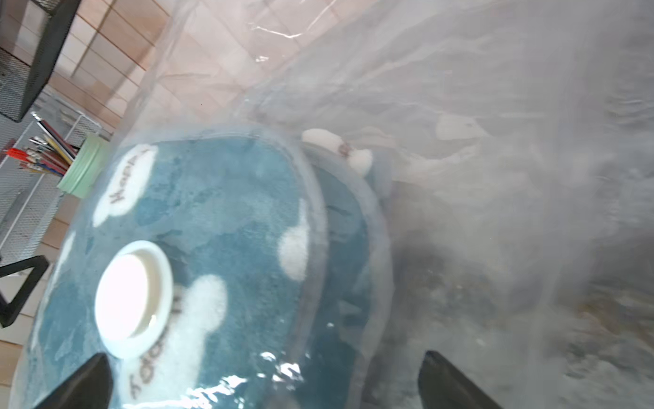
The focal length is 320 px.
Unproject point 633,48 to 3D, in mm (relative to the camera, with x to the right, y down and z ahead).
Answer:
(150, -73, 187)

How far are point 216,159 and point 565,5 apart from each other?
0.757 feet

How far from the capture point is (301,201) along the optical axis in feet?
0.471

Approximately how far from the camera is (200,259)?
140 mm

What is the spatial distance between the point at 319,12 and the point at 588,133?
35.3 centimetres

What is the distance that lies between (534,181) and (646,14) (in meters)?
0.095

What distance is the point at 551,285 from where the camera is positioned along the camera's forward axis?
0.164 metres

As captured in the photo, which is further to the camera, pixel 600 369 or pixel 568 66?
pixel 568 66

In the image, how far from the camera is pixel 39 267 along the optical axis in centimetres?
31.9

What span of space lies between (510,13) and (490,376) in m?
0.220

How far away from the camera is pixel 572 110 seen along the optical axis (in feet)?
0.624

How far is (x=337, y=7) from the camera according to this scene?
42.1 centimetres

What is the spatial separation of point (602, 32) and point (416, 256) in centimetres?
15.1

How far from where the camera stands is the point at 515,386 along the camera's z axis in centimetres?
15.6

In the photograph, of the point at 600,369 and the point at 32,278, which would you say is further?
the point at 32,278

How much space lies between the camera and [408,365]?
18.3 cm

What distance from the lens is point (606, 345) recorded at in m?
0.146

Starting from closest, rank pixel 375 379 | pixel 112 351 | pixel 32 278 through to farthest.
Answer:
pixel 112 351, pixel 375 379, pixel 32 278

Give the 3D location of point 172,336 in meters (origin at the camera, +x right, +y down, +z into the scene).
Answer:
(-0.068, 0.054, 0.130)

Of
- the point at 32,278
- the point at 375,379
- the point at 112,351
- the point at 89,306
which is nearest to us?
the point at 112,351

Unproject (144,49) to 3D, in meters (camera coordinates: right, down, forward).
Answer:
(-0.332, -0.264, 0.517)

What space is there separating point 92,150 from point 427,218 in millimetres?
519

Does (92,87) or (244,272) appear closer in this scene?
(244,272)
